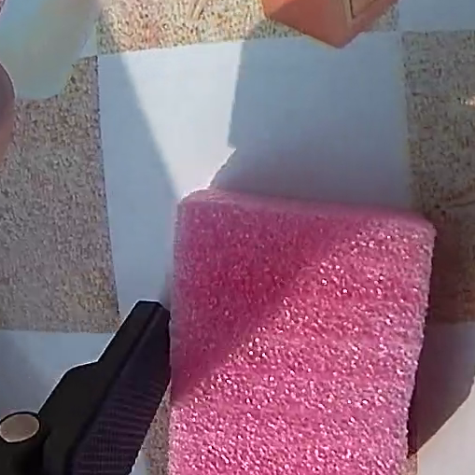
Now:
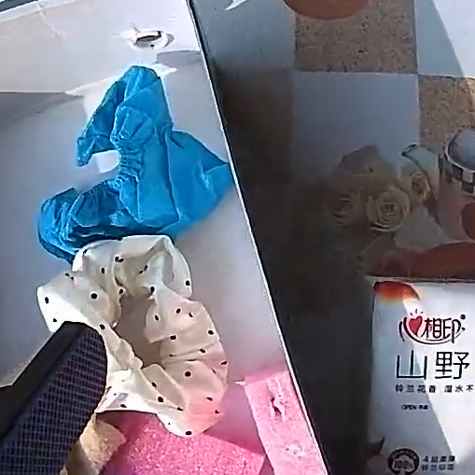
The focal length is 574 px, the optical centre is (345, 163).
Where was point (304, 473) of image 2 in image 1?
out of view
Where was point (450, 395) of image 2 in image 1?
out of view
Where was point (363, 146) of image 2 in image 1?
hidden
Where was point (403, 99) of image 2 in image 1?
hidden
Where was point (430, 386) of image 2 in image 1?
out of view
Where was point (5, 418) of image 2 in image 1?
on the gripper
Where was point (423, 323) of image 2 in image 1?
out of view
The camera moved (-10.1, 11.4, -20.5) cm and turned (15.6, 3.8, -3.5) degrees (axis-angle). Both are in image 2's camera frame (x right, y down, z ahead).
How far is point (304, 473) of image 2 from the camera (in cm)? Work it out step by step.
Match in image 1: out of view, so can't triangulate
Depth by eye ≈ 21.4 cm
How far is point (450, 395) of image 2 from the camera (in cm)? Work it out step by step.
Match in image 1: out of view, so can't triangulate
Depth by eye ≈ 20.7 cm
